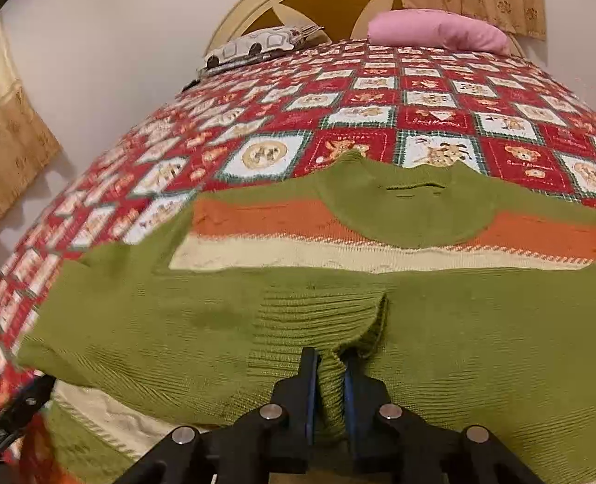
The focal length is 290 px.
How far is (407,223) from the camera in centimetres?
17.9

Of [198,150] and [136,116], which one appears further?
[136,116]

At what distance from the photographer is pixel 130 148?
0.65 metres

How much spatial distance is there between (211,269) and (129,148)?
68.5 centimetres

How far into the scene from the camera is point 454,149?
0.25 meters

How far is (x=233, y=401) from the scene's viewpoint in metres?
0.11

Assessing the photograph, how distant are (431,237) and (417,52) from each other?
89.4 centimetres

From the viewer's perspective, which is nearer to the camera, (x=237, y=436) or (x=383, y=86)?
(x=237, y=436)

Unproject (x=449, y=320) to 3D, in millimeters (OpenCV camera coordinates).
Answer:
(74, 37, 121)

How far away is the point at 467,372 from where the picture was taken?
9.9 cm

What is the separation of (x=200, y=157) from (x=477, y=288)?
36.8cm

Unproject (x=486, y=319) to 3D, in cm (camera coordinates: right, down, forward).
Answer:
(9.3, 3.6, 11.4)

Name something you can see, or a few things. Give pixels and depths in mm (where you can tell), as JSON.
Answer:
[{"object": "small green sweater", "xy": [369, 297], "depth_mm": 129}, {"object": "ribbed green sleeve cuff", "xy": [330, 329], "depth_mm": 118}, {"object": "pink pillow", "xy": [439, 30]}, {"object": "patterned pillow", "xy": [257, 47], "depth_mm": 1118}]

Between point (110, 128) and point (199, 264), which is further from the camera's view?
point (110, 128)

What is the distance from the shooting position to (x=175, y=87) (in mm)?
1740

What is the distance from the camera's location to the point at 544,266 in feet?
0.41

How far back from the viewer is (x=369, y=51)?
2.605 ft

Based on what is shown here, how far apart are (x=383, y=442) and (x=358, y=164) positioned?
0.21 metres
